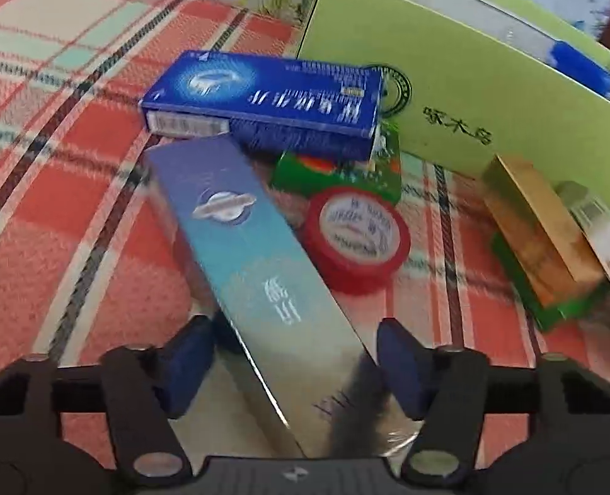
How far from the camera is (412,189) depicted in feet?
0.821

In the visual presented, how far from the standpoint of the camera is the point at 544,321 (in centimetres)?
21.6

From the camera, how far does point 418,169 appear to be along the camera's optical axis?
0.865 ft

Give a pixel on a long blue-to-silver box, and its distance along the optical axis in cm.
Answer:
(258, 279), 15.2 cm

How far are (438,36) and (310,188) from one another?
0.100 meters

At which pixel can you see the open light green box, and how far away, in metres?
(491,97), 0.230 metres

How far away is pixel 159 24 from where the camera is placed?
0.279 m

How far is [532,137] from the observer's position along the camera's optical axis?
0.244 meters

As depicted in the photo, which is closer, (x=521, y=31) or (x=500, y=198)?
(x=500, y=198)

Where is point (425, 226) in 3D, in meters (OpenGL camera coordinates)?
(0.062, 0.010, -0.235)

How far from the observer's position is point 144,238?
17.9 cm

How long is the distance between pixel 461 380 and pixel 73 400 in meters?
0.079

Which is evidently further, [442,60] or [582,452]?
[442,60]

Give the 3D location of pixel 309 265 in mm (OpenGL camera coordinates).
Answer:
(2, -6, -159)

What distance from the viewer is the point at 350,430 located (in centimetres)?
12.8

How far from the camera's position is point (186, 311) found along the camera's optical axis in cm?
16.7

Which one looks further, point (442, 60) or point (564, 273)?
point (442, 60)

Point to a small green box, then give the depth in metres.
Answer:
[339, 172], 0.209 metres

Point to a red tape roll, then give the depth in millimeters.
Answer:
(356, 235), 193 millimeters

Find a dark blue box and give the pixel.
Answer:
(264, 103)

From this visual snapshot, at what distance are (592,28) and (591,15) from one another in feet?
0.041

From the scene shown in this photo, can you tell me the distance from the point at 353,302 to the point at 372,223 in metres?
0.035
